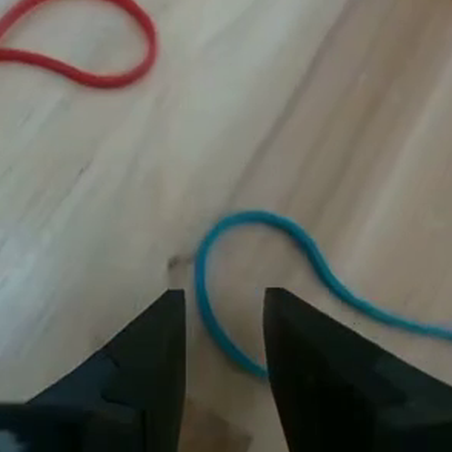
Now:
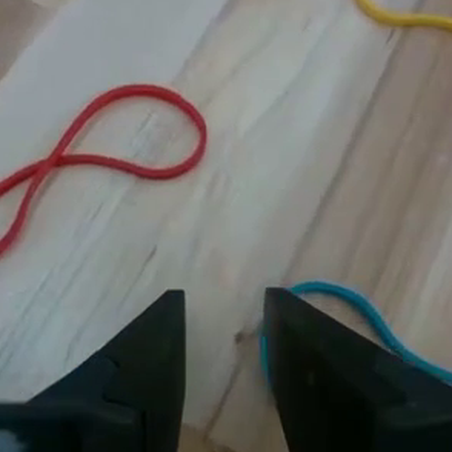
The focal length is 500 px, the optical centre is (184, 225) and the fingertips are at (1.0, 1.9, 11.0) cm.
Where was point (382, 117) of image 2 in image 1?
[340, 51]
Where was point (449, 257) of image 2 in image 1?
[393, 196]
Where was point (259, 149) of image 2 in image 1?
[212, 68]
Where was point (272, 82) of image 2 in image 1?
out of view
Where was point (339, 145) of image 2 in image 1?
[295, 73]
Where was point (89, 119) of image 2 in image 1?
[26, 12]
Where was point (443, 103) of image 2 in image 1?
[403, 45]
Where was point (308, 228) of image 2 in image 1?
[256, 154]
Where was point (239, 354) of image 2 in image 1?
[171, 279]
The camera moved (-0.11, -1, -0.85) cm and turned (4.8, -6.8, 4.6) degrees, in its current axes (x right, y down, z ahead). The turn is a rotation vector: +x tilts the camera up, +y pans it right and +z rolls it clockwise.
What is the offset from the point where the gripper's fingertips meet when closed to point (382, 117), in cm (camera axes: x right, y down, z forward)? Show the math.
In image 1: (340, 51)
Lens distortion: small
Without the rotation = (340, 51) rotated by (-4.8, 6.8, -4.6) degrees = (389, 76)
Shift in y = 76 - 117 = -41 px
Pixels from centre = 76 - 225 = -149 px
Depth = (focal length * move down - pixels from centre * move ahead) / shift = (500 * (-1) - (-149) * (-0.85)) / (-41) = (-500 - 126.65) / (-41) = -626.65 / (-41) = 15.3 cm
Right of the camera = (x - centre x) * depth / focal length = (382 - 184) * 15.3 / 500 = 6.1 cm
Down from the camera = (y - centre y) * depth / focal length = (117 - 225) * 15.3 / 500 = -3.3 cm
Offset = (right, down, depth) - fingertips = (6.1, -3.3, 15.3) - (1.0, 1.9, 11.0) = (5.1, -5.2, 4.3) cm
Would closing now pinch that exact spot? no
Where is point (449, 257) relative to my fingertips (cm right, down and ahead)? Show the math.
In image 1: (393, 196)
Lens distortion: small
Without the rotation = (393, 196) rotated by (-4.8, 6.8, -4.6) degrees = (464, 217)
Shift in y = 217 - 257 = -40 px
Pixels from centre = 217 - 225 = -8 px
Depth = (focal length * move down - pixels from centre * move ahead) / shift = (500 * (-1) - (-8) * (-0.85)) / (-40) = (-500 - 6.8) / (-40) = -506.8 / (-40) = 12.7 cm
Right of the camera = (x - centre x) * depth / focal length = (449 - 184) * 12.7 / 500 = 6.7 cm
Down from the camera = (y - centre y) * depth / focal length = (257 - 225) * 12.7 / 500 = 0.8 cm
Offset = (right, down, depth) - fingertips = (6.7, 0.8, 12.7) - (1.0, 1.9, 11.0) = (5.7, -1.1, 1.7) cm
Would closing now pinch that exact spot? no
